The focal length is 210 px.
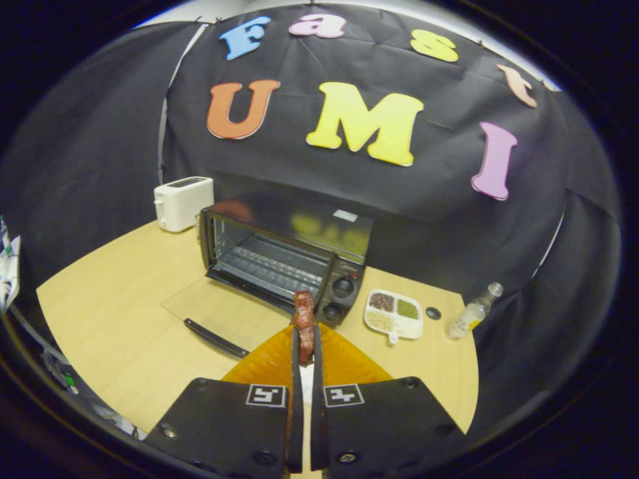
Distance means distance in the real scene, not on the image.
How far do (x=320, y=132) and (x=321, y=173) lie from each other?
159mm

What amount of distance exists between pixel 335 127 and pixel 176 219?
23.57 inches

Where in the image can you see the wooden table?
(122, 313)

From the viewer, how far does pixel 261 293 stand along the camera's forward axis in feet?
1.378

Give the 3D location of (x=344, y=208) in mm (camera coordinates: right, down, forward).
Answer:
(81, -114, 682)

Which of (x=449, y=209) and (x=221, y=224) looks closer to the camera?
(x=221, y=224)

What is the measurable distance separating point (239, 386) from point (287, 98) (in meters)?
0.799

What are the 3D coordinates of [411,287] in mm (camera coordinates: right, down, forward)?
(270, 160, 573)

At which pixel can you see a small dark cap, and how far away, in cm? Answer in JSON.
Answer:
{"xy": [433, 313], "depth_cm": 47.6}

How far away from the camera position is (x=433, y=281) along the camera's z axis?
0.720 meters

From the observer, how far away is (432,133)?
0.514m

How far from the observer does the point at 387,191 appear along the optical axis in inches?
24.80

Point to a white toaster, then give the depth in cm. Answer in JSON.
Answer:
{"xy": [182, 203], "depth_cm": 55.3}

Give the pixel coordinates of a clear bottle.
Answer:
(474, 311)

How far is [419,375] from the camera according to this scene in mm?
306

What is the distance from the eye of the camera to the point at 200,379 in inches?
2.25

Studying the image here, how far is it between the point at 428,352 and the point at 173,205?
32.05 inches

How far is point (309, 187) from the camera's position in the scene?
684 millimetres

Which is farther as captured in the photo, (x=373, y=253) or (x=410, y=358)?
(x=373, y=253)

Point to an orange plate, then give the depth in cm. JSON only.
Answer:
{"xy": [275, 362], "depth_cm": 8.9}

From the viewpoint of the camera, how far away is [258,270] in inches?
18.58

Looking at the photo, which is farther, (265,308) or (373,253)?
(373,253)

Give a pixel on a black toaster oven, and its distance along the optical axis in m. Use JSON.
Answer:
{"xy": [282, 256], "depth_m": 0.536}
